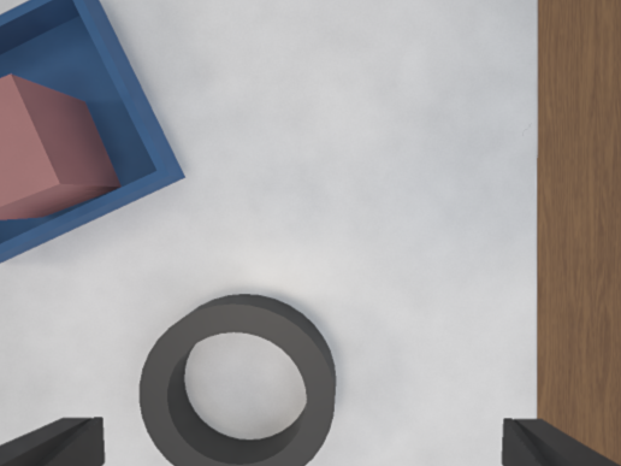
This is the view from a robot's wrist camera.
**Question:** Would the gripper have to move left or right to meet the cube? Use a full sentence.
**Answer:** To center on the cube, the arm must translate left.

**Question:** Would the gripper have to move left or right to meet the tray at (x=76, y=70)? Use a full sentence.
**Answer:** To center on the tray, the arm must translate left.

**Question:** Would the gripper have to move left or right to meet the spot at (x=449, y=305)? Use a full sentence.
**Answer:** To center on the spot at (x=449, y=305), the arm must translate right.

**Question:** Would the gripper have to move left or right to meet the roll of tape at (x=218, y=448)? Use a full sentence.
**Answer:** To center on the roll of tape, the arm must translate left.

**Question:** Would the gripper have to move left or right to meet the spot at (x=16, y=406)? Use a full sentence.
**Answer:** To center on the spot at (x=16, y=406), the arm must translate left.

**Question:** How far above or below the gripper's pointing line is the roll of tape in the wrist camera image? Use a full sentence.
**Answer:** Looking through the wrist camera, the vertical separation between the gripper's forward line and the roll of tape is 8 centimetres down.

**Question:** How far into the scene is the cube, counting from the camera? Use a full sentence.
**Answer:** Along the camera's viewing axis, the cube is 18 centimetres out.

